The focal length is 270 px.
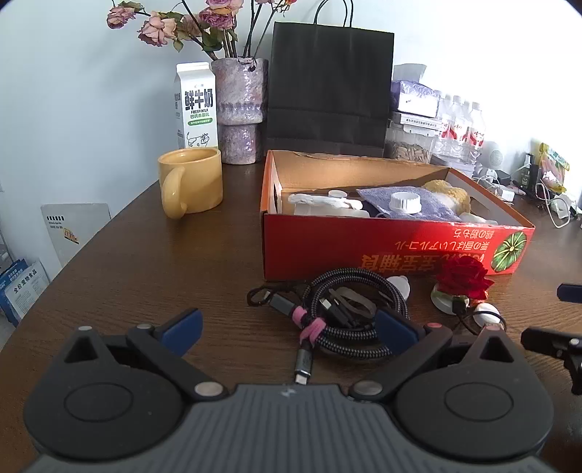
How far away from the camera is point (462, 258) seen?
8.70 inches

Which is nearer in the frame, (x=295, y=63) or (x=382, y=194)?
(x=382, y=194)

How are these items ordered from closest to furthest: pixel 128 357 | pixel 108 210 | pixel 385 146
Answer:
pixel 128 357 < pixel 385 146 < pixel 108 210

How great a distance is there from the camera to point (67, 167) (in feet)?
2.261

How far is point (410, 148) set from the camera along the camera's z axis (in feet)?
1.745

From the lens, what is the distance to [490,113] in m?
0.558

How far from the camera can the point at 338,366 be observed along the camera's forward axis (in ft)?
0.584

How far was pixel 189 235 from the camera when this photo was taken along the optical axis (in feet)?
1.051

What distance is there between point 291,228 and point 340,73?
0.433 metres

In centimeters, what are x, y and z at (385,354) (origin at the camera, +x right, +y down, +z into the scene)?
(6.8, 7.9, 17.3)

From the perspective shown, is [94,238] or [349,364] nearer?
[349,364]

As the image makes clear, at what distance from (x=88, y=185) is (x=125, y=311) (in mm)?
790

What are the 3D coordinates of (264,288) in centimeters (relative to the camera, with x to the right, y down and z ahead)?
(-2.2, 4.1, 24.5)

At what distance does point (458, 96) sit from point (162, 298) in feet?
2.518

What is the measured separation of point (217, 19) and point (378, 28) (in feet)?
1.285

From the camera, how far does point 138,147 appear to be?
2.186 feet

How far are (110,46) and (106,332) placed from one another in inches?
31.44

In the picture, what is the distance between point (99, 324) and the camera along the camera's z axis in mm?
190

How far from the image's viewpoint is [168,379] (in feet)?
0.206

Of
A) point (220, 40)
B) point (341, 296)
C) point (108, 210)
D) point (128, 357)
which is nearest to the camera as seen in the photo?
point (128, 357)

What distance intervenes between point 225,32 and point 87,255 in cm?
46.5

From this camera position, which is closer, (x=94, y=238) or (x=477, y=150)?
(x=94, y=238)

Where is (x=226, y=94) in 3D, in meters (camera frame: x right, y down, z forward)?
(-0.129, -0.303, 0.487)
